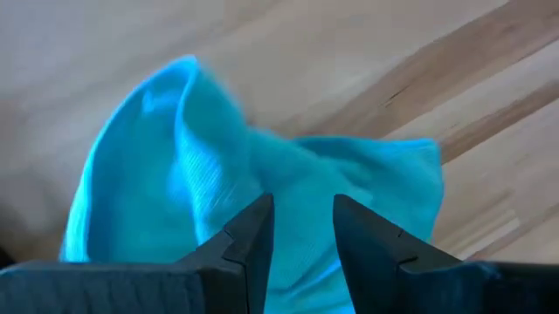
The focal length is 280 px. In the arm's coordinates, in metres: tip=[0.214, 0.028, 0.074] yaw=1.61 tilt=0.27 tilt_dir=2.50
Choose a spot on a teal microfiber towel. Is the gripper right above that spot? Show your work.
Teal microfiber towel: at (183, 165)
Spot straight below the gripper: (280, 176)
Offset right in the image ≈ -0.052 m
Offset up in the image ≈ 0.012 m
Image right, in the arm's axes = (cos(yaw), sin(yaw)) = (cos(1.61), sin(1.61)) = (-0.039, 0.999)
Image up, in the arm's axes = (-sin(yaw), cos(yaw)) = (-0.999, -0.039)
Move = offset right × image right + offset up × image up = -0.052 × (-0.039, 0.999) + 0.012 × (-0.999, -0.039) = (-0.010, -0.052) m
Goal = tip + move = (0.214, 0.028) + (-0.010, -0.052) = (0.204, -0.024) m
Distance to move = √((-0.010)² + (-0.052)²) = 0.053 m
Lined up (within 0.02 m)? 0.053 ≥ 0.02, so no
